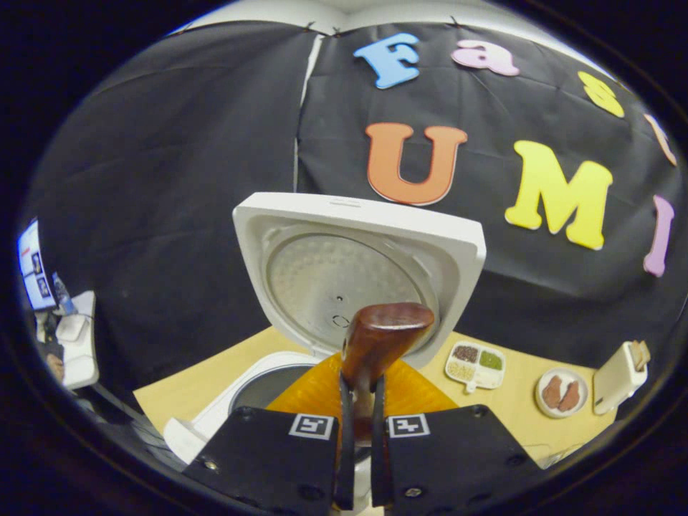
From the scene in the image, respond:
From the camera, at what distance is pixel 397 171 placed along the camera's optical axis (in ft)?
2.140

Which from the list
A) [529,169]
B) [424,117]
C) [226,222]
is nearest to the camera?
[529,169]

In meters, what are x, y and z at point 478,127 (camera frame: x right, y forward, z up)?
(0.398, 0.501, 0.455)

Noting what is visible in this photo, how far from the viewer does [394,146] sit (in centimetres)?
62.2

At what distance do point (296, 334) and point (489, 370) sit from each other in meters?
0.485

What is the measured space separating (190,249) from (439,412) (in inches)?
43.75

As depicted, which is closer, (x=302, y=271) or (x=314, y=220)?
(x=314, y=220)

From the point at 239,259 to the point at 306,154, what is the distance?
1.810 feet

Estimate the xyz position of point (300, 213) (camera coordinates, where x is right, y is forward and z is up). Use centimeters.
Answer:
(-3.5, 17.9, 4.0)

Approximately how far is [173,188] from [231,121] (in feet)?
1.304

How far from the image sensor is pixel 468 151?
54.8 centimetres

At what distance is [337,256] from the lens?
197 mm

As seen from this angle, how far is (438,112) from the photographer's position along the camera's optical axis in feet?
1.740

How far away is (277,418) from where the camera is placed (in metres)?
0.061

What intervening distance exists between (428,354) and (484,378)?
363 millimetres

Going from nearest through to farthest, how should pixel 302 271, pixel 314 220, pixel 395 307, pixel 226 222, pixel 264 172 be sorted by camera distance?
pixel 395 307, pixel 314 220, pixel 302 271, pixel 264 172, pixel 226 222

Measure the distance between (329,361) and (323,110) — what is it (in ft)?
2.617

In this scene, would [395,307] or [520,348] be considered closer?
[395,307]

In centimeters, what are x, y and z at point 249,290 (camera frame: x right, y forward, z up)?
(-43.4, 98.4, -16.6)

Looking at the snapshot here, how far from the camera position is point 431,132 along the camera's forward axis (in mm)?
568

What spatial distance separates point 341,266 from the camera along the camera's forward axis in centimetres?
20.2

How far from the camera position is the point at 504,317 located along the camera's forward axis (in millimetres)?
599

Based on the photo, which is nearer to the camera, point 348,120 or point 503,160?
point 503,160
